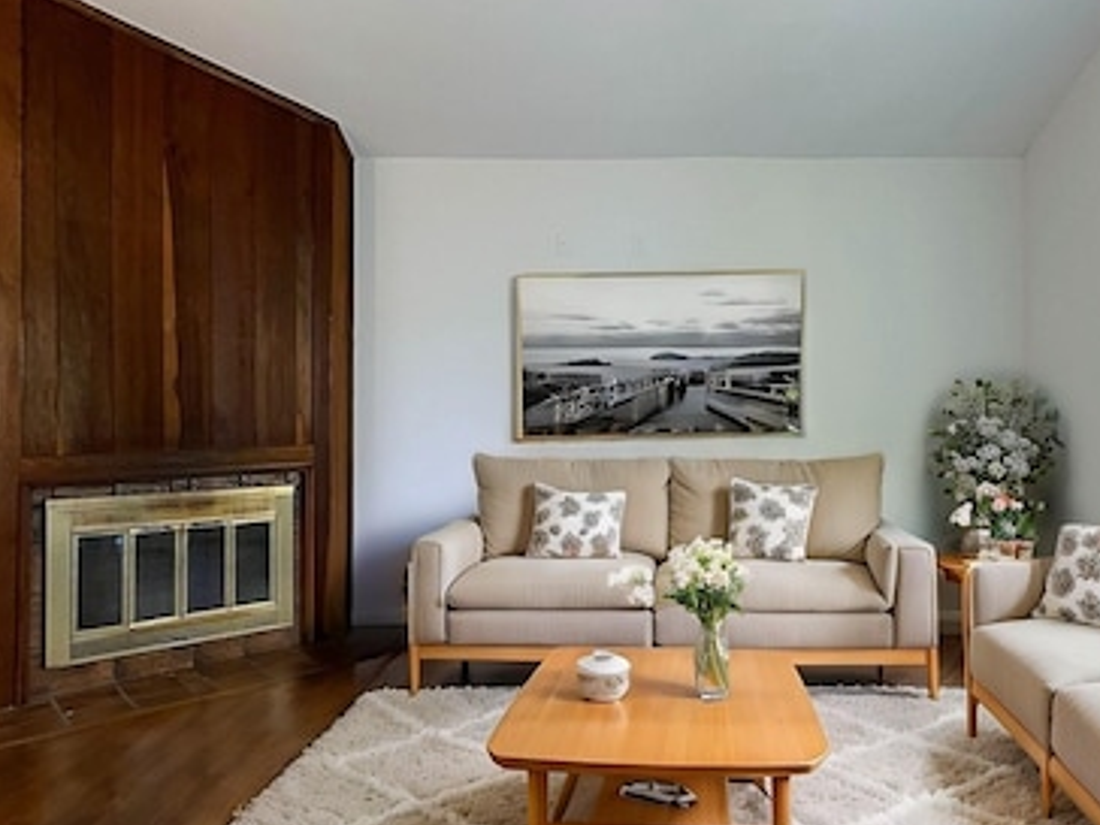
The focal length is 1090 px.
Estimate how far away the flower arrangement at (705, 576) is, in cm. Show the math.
Edge pixels: (705, 538), (705, 625)
Physical size: about 24.5 cm
Apparent size = 625 - 538 = 87 px
Depth = focal length * physical size / apparent size = 1090 * 24.5 / 87 = 307.0 cm
